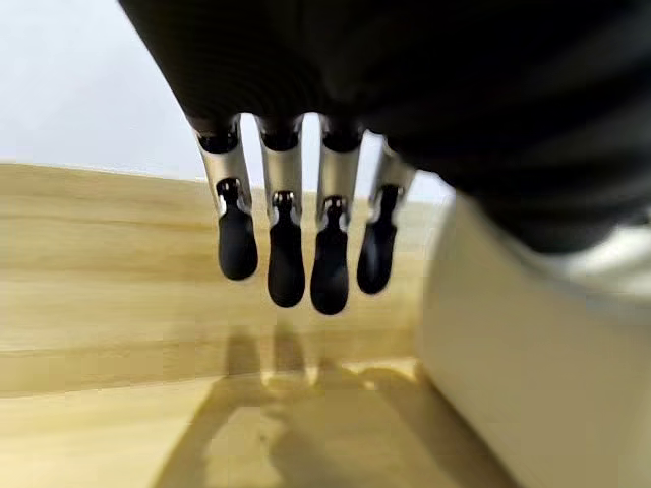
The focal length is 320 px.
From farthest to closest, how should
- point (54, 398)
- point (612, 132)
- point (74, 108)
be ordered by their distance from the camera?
point (74, 108)
point (54, 398)
point (612, 132)

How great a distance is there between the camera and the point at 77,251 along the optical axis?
11.6 cm

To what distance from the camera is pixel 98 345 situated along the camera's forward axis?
4.61 inches

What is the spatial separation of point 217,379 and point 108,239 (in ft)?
0.227

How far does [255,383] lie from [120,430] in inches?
1.93

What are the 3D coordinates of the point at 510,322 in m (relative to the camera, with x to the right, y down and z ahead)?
(0.064, 0.021, 0.115)

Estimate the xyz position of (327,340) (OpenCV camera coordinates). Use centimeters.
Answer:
(-0.3, 3.7, 15.4)

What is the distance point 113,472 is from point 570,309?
0.146 meters

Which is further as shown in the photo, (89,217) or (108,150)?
(108,150)

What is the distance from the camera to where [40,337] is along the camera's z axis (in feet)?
0.364

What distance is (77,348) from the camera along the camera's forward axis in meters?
0.115

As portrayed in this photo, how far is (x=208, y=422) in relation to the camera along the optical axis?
0.378 ft

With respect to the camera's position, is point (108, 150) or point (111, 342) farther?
point (108, 150)

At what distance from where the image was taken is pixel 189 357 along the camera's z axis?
5.11 inches

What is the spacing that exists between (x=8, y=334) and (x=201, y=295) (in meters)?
0.063

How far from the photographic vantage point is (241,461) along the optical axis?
10.5 centimetres

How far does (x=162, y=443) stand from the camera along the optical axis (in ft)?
0.340

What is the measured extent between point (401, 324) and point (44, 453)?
142mm

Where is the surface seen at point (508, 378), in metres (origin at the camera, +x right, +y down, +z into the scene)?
(0.063, 0.041, 0.115)

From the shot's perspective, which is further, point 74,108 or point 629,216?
point 74,108

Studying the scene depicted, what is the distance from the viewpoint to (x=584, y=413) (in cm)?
10.0

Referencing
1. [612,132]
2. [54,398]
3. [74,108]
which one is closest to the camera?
[612,132]

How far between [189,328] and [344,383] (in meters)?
0.072
